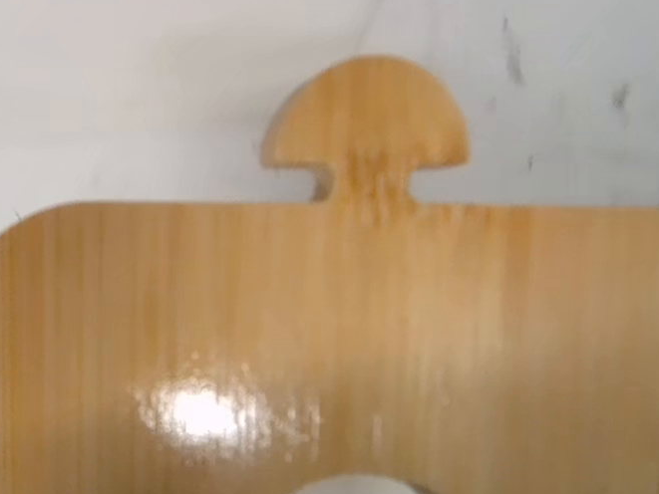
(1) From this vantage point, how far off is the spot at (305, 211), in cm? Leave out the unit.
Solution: 9.0
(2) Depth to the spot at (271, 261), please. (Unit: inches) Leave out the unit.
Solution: 3.5
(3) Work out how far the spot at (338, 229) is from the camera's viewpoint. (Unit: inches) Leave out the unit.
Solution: 3.6
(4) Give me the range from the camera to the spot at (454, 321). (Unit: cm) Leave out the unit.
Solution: 9.5
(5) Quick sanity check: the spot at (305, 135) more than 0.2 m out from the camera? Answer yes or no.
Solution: No
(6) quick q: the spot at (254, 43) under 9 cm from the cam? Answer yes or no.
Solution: No
